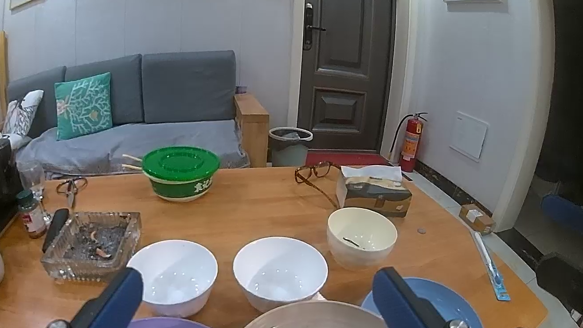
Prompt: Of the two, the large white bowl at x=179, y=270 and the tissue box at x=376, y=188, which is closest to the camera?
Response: The large white bowl

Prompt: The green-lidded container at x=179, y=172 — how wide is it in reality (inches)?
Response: Around 5.6 inches

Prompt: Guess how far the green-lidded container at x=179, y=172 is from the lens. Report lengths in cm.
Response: Around 54.5 centimeters

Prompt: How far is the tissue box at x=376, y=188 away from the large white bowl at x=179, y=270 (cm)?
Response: Around 41.7 centimeters

